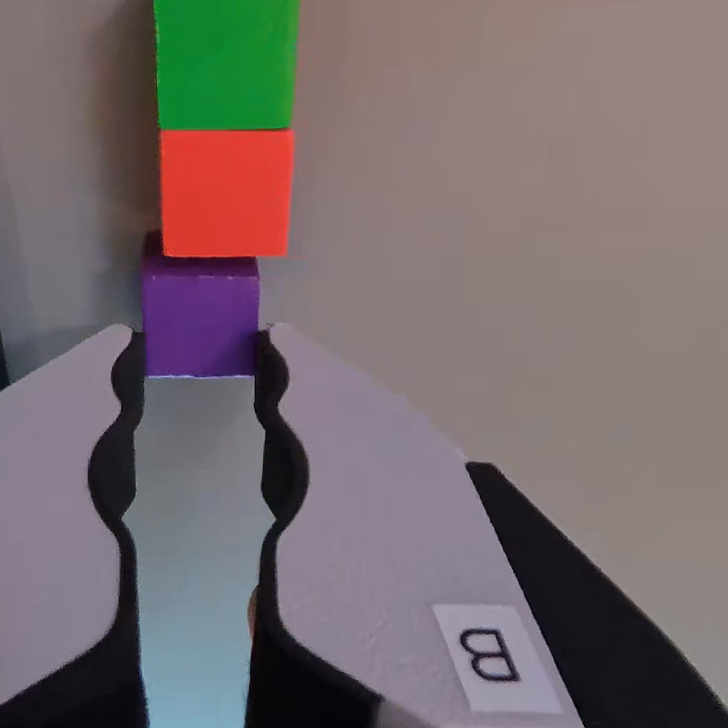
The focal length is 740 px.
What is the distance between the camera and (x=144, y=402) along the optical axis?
0.154 metres

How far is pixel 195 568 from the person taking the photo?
18.2 cm

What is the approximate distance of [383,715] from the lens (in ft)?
0.219

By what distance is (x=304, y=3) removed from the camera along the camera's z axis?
12.4cm

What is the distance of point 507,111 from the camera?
0.466 ft

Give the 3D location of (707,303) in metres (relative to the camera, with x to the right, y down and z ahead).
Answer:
(0.068, -0.012, 0.173)

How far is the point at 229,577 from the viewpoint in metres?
0.186

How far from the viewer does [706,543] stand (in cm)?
21.3

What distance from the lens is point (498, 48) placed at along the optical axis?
0.445 feet

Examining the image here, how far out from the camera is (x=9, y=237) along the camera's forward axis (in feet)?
0.426
